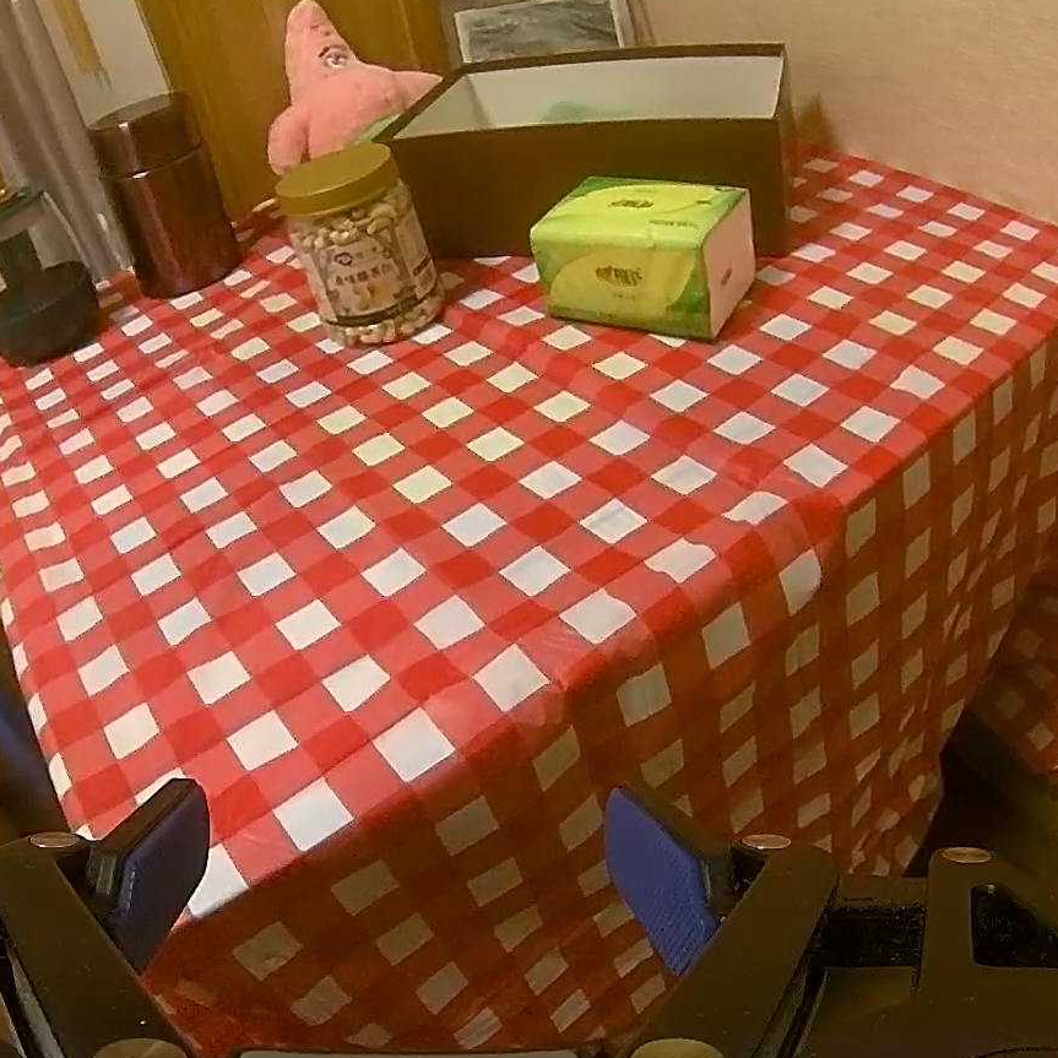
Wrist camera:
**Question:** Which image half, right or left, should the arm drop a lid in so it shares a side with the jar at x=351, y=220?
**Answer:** left

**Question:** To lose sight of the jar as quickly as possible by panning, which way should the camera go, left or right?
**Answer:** right

